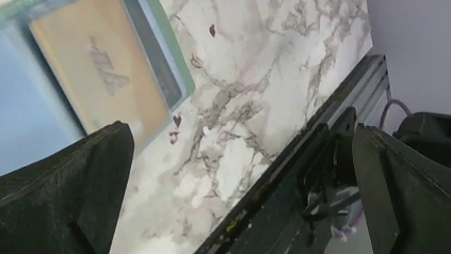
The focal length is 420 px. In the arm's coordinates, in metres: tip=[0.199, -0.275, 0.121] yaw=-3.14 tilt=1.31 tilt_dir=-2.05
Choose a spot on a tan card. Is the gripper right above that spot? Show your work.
Tan card: at (90, 44)
Going straight down, the gripper lands at: (53, 138)
Offset right in the picture ≈ 0.008 m
Offset up in the picture ≈ 0.048 m
Picture right, in the arm's axes = (cos(yaw), sin(yaw)) = (cos(-3.14), sin(-3.14)) = (-1.000, -0.002)
Picture up, in the arm's axes = (-sin(yaw), cos(yaw)) = (0.002, -1.000)
Move = offset right × picture right + offset up × picture up = 0.008 × (-1.000, -0.002) + 0.048 × (0.002, -1.000) = (-0.008, -0.048) m
Goal = tip + move = (0.199, -0.275) + (-0.008, -0.048) = (0.191, -0.323) m
Length of the move = √((-0.008)² + (-0.048)²) = 0.049 m
Lined up (within 0.02 m)? 0.049 ≥ 0.02, so no
